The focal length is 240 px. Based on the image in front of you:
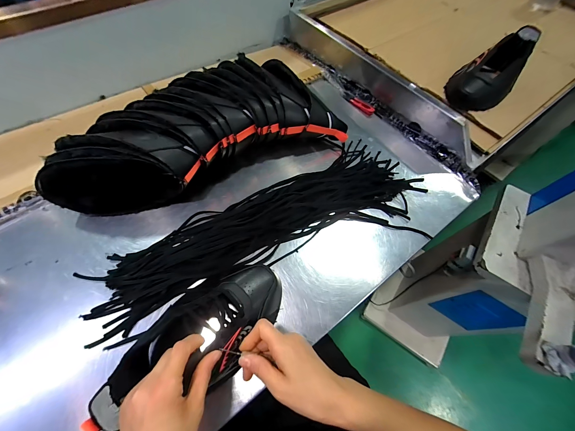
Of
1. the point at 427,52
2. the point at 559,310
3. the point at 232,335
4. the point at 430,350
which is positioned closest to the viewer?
the point at 232,335

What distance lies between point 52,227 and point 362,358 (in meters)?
1.10

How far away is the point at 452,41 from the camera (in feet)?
2.29

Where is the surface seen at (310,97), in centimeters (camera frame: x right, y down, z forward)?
(4.4, -22.6, 46.7)

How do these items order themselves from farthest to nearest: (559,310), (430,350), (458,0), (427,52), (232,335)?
(430,350) > (458,0) > (427,52) > (559,310) > (232,335)

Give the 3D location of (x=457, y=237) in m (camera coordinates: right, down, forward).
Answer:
(0.560, 0.071, 0.800)

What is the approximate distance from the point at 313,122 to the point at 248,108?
0.13 m

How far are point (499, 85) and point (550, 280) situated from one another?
422 mm

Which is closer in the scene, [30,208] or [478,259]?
[30,208]

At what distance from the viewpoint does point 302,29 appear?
26.35 inches

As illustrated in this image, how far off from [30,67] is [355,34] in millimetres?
833

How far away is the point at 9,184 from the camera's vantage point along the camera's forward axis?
455 millimetres

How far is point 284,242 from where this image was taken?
1.420 ft

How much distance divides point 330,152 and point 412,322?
863mm

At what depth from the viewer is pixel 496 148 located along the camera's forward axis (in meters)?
0.52

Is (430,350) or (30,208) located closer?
(30,208)

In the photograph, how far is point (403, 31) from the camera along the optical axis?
0.76m

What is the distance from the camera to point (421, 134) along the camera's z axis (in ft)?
1.82

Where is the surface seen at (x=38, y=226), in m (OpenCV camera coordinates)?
(-0.430, 0.019, 0.419)

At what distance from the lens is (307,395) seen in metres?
0.25

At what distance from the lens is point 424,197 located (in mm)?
491

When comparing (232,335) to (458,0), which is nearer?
(232,335)

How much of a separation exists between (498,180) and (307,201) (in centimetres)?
119.7
